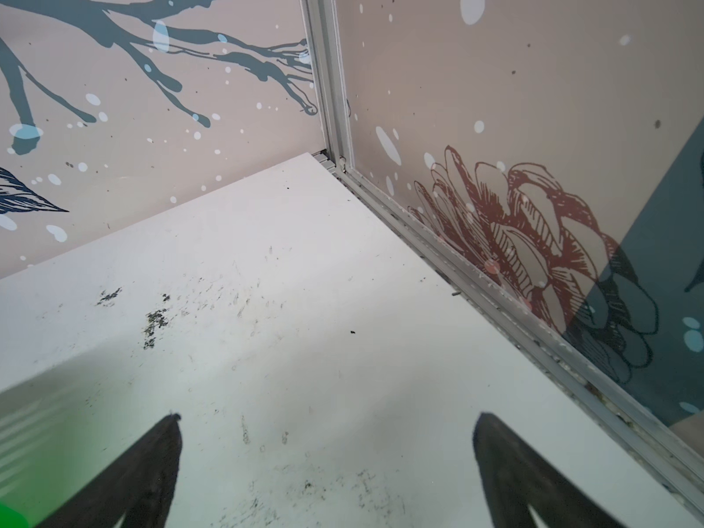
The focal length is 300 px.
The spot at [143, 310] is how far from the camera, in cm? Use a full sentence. The camera is separated from the spot at [143, 310] by 32.0cm.
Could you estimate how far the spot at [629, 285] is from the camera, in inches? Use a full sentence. From where the picture was taken, the spot at [629, 285] is about 8.9in away.
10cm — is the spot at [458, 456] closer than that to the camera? no
